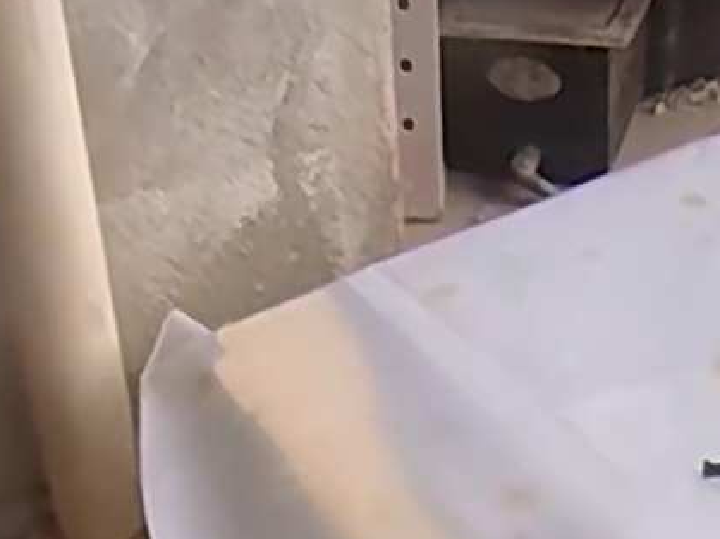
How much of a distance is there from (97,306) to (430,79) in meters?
0.246

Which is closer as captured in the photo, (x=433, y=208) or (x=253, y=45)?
(x=253, y=45)

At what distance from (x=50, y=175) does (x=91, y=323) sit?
0.272 ft

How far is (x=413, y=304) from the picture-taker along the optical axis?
63.6 centimetres

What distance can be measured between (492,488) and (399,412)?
0.066 m

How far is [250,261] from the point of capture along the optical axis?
72.8cm

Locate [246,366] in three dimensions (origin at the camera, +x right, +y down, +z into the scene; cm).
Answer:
(-5.5, 4.7, 62.0)

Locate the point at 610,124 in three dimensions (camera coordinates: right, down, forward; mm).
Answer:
(164, -95, 815)

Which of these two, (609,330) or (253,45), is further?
(253,45)

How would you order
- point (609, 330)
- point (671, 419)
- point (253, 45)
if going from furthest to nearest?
1. point (253, 45)
2. point (609, 330)
3. point (671, 419)

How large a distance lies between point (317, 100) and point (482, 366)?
7.74 inches

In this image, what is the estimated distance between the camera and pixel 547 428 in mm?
534

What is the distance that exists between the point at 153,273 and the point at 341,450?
0.693 ft

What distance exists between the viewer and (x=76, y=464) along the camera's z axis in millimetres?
683

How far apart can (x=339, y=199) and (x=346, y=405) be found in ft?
0.633

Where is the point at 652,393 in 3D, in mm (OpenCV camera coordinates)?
(130, 56, 557)

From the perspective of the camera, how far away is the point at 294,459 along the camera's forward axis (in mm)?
540

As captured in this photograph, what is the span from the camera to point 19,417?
2.336 feet

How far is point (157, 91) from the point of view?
65.1 cm

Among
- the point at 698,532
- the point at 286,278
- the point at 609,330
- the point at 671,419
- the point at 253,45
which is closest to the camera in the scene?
the point at 698,532

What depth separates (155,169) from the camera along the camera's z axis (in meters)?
0.676

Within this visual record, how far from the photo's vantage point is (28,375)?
0.679 meters
